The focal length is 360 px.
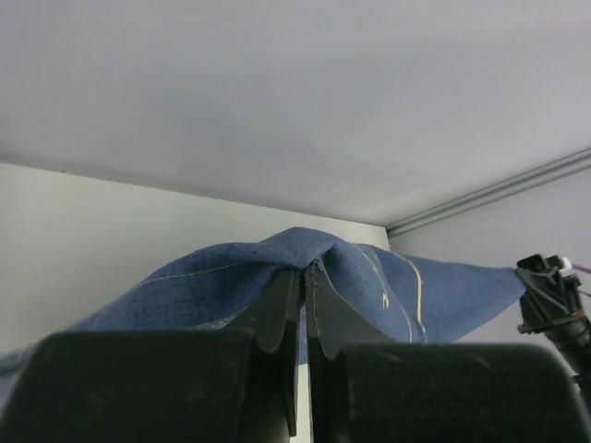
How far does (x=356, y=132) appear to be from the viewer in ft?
1.607

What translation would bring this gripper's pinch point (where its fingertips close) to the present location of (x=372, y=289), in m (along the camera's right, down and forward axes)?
(0.034, 0.013, 0.024)

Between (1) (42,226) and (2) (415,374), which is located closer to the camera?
(2) (415,374)

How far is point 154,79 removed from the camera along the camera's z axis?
1.123 feet

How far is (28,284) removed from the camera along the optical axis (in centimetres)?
41.5

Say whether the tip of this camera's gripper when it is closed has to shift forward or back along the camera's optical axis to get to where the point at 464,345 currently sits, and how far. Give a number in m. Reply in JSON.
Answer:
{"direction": "back", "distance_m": 0.116}

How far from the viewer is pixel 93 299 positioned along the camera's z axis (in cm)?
45.4

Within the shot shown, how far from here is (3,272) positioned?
1.324 feet

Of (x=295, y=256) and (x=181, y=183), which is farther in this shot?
(x=181, y=183)

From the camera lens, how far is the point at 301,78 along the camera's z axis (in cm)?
37.1

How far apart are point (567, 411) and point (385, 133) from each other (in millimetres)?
501

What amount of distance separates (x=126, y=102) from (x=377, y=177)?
42.4cm

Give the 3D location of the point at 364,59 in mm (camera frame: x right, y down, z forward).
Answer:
(64, -161, 356)

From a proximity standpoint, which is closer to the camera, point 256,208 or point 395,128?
point 395,128

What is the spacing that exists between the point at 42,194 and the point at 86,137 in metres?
0.112

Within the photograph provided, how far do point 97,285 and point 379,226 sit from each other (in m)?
0.679

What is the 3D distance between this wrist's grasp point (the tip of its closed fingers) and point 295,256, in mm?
16

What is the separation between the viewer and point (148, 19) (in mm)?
280

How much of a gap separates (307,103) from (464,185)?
1.636ft

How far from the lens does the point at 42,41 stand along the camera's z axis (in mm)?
284

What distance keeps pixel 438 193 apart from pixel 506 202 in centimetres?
15.4

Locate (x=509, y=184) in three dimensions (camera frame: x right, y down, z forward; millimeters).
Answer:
(452, -82, 774)

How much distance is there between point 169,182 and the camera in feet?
1.807

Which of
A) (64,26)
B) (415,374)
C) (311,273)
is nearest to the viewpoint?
(415,374)

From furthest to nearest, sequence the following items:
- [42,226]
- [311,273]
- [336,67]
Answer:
[42,226] → [336,67] → [311,273]

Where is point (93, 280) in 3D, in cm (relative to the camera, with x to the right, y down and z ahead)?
(-26.6, 7.5, 46.1)

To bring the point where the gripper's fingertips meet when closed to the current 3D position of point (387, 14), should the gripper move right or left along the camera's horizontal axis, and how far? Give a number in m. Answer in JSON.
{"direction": "right", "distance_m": 0.074}
